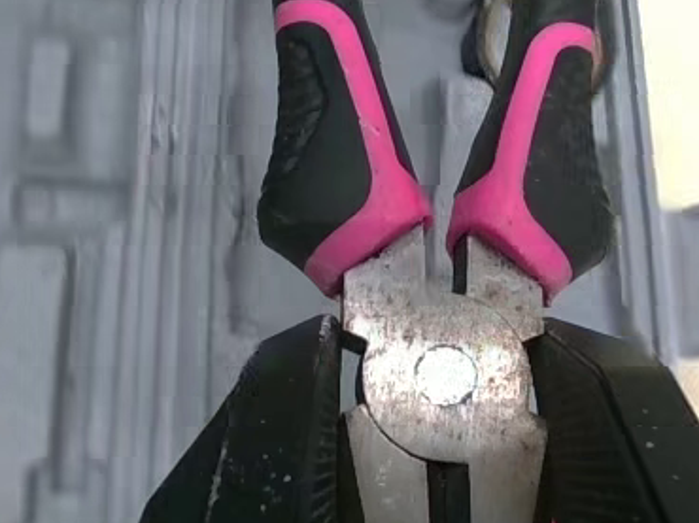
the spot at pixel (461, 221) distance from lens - 9 cm
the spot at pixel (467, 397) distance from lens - 9 cm
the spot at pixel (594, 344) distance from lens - 8 cm
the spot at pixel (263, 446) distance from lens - 7 cm
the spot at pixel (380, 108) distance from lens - 9 cm
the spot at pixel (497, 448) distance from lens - 8 cm
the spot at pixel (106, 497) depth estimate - 16 cm
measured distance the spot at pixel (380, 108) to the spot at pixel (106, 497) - 11 cm
